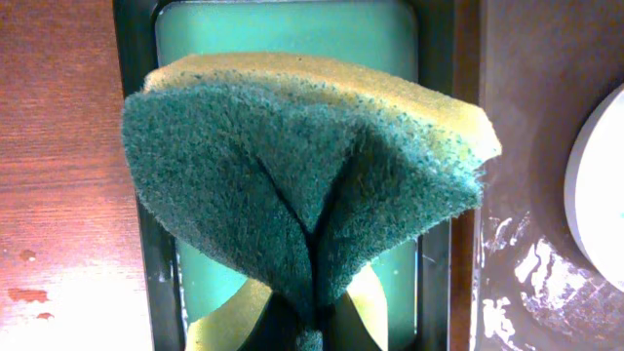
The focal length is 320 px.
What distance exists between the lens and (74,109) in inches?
8.33

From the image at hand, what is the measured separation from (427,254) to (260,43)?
184 mm

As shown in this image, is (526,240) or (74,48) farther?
(526,240)

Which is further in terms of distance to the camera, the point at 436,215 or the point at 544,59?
the point at 544,59

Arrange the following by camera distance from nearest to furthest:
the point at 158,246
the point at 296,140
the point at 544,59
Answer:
the point at 296,140
the point at 158,246
the point at 544,59

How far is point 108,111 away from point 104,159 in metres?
0.033

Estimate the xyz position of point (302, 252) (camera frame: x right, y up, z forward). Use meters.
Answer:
(-0.002, -0.017, 0.071)

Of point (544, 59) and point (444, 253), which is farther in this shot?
point (544, 59)

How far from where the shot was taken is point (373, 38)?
21.4 cm

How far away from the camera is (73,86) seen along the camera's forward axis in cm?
21.0

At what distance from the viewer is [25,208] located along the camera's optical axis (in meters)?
0.216

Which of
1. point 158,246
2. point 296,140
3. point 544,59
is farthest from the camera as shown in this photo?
point 544,59

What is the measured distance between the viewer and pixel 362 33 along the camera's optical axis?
0.699 feet

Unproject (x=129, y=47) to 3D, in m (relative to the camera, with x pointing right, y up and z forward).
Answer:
(-0.103, 0.072, 0.175)

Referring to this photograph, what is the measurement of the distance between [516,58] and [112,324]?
0.352 meters

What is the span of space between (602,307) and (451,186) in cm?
30.2

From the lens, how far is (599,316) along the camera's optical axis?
10.03 inches

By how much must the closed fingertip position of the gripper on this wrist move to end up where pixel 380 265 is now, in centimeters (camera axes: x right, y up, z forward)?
(5.1, -3.2, 13.9)

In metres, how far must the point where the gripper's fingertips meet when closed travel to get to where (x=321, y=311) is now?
0.027

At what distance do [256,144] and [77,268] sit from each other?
0.236m

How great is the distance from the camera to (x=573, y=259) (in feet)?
0.812

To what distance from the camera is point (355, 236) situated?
0.067 meters

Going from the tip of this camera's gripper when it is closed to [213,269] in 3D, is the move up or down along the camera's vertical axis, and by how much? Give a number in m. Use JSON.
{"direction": "down", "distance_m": 0.033}

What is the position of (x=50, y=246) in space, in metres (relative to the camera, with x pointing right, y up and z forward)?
(-0.185, -0.049, 0.220)

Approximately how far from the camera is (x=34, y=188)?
215 mm

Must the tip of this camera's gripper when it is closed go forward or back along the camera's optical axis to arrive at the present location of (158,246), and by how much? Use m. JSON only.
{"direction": "forward", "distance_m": 0.103}
